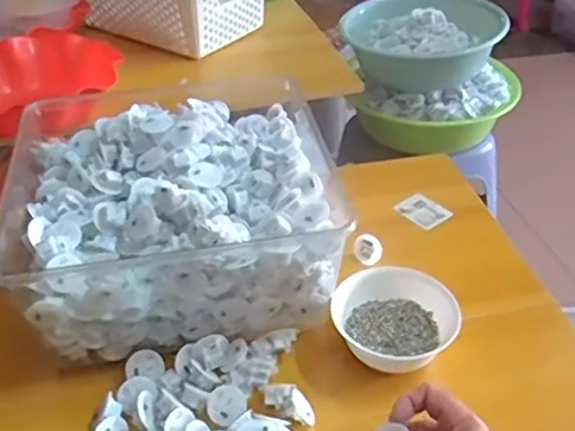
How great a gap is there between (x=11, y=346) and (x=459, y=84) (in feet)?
2.787

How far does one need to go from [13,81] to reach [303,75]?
0.415 meters

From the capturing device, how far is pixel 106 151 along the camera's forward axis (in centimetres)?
70.1

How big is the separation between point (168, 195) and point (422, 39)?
0.687m

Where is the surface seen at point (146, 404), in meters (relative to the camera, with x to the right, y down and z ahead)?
(-0.117, 0.158, 0.582)

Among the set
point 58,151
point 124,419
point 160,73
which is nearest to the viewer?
point 124,419

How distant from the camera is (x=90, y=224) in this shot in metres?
0.633

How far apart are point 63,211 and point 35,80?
1.242 ft

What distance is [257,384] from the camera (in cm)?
60.4

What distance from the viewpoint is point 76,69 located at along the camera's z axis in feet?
3.115

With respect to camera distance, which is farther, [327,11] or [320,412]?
[327,11]

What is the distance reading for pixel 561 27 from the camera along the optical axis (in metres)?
2.157

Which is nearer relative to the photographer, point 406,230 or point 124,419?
point 124,419

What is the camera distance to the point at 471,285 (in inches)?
28.13

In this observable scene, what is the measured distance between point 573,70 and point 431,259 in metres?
1.454

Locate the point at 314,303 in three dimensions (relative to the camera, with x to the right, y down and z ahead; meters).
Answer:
(0.026, 0.081, 0.631)

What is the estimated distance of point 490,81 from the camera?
47.63 inches

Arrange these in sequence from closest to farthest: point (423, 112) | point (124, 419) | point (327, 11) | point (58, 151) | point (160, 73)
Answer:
point (124, 419), point (58, 151), point (160, 73), point (423, 112), point (327, 11)

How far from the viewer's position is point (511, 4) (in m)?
2.505

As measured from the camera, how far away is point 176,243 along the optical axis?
2.057ft

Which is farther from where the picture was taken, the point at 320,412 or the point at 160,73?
the point at 160,73

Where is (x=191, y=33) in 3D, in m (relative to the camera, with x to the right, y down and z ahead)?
(-0.141, -0.272, 1.012)

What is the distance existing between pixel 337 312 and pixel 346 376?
6.4cm
